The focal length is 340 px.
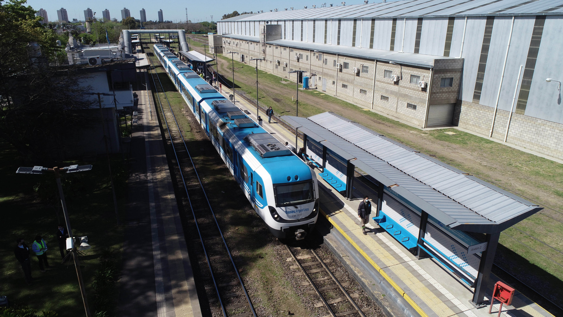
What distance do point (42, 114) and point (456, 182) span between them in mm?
20429

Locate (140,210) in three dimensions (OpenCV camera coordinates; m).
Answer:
(-6.91, 2.54, 16.81)

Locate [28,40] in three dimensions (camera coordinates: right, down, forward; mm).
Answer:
(-22439, -10510, 30562)

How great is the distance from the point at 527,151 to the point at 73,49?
4888 cm

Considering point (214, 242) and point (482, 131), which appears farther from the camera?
point (482, 131)

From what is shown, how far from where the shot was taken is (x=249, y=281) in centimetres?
1235

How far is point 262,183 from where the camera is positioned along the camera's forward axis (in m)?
14.0

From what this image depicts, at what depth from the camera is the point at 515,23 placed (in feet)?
83.1

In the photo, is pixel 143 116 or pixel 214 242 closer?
pixel 214 242

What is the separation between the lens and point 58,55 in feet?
128

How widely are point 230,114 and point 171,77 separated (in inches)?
1467

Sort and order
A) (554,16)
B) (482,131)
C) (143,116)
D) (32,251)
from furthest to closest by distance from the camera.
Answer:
1. (143,116)
2. (482,131)
3. (554,16)
4. (32,251)

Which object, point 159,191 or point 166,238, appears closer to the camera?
point 166,238

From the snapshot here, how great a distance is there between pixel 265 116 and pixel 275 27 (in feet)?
119

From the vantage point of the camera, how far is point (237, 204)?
58.4ft

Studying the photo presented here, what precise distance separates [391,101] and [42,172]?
31829mm

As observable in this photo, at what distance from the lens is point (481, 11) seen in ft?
94.4

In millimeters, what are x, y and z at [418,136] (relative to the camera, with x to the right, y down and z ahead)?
(11511, -1838, 28953)

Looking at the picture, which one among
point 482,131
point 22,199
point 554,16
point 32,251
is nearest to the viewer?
point 32,251

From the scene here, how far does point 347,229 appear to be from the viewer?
1489cm

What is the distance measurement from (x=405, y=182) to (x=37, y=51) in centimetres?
2617

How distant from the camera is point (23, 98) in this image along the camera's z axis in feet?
58.8

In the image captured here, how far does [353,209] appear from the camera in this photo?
16.7 metres
